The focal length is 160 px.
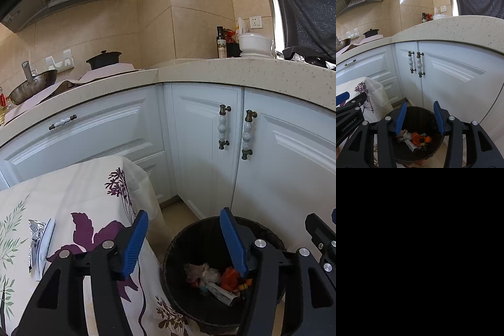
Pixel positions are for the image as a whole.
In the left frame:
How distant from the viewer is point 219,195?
1.729 ft

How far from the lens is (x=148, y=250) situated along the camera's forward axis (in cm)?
27.6

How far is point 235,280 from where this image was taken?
12.03 inches

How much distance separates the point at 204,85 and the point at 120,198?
36.1cm

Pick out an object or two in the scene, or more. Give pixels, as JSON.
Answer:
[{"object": "foil wrapper", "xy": [35, 229]}]

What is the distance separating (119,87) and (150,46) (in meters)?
0.543

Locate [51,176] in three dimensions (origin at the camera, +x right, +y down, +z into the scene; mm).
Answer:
(-274, 18, 298)

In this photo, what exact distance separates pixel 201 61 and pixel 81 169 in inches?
14.78

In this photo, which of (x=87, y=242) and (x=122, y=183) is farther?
(x=122, y=183)

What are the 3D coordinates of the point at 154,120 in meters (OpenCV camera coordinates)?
(-0.059, -0.202, 0.665)

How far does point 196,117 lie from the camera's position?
1.593 ft

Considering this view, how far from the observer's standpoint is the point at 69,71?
0.763 metres

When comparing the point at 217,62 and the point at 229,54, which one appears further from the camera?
the point at 229,54

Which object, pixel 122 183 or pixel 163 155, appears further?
pixel 163 155

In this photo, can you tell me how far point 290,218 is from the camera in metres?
0.275

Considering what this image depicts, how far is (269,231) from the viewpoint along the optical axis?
0.297 m

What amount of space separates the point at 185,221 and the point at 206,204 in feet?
0.806

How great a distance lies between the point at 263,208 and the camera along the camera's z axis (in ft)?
1.152
